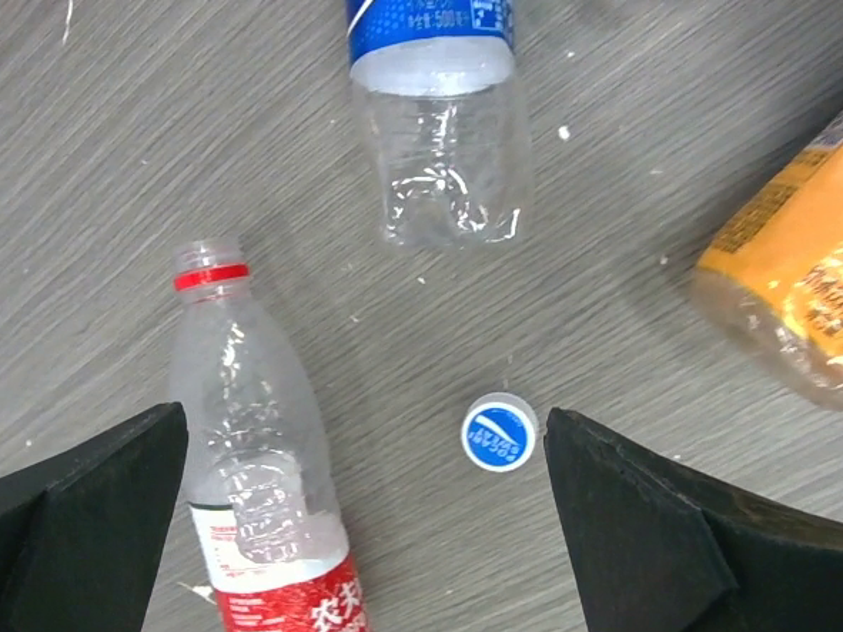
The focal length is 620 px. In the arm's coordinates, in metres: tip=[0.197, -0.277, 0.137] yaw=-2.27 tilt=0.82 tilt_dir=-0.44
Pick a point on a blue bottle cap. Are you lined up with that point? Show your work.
Blue bottle cap: pixel (499, 432)
Spot straight below the gripper: (440, 362)
Error right in the image ≈ 0.027 m
Error up in the image ≈ -0.026 m
Image right, in the arm's axes = (cos(yaw), sin(yaw)) = (cos(-2.27), sin(-2.27)) = (-0.644, -0.765)
Image up, in the arm's axes = (-sin(yaw), cos(yaw)) = (0.765, -0.644)
Move = error right × image right + error up × image up = 0.027 × (-0.644, -0.765) + (-0.026) × (0.765, -0.644) = (-0.037, -0.004) m
Target = tip + move = (0.197, -0.277) + (-0.037, -0.004) = (0.160, -0.281) m
Length of the move = √((-0.037)² + (-0.004)²) = 0.037 m
Lined up (within 0.02 m)? 0.037 ≥ 0.02, so no
